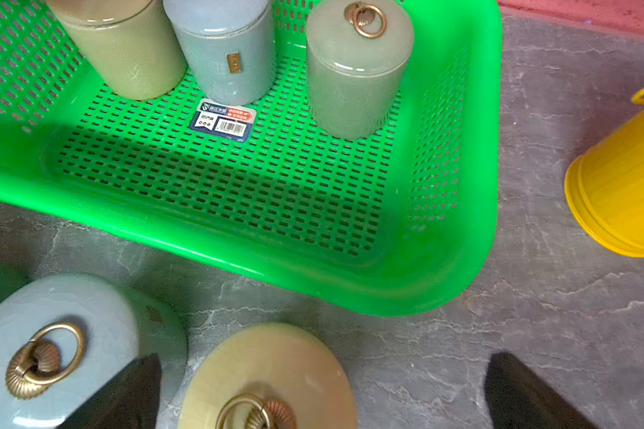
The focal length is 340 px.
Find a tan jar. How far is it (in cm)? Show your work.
Position in the image: (311, 389)
Opposite edges: (182, 407), (355, 407)
Size in the image = 355 - 182 = 173 px
True size ≈ 7.8 cm
Depth = focal length × true size / size in the image = 340 × 7.8 / 173 = 15.3 cm
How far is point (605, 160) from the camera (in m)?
0.27
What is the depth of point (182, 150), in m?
0.30
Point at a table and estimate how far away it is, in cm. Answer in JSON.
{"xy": [576, 347], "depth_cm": 25.2}
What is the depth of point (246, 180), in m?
0.29
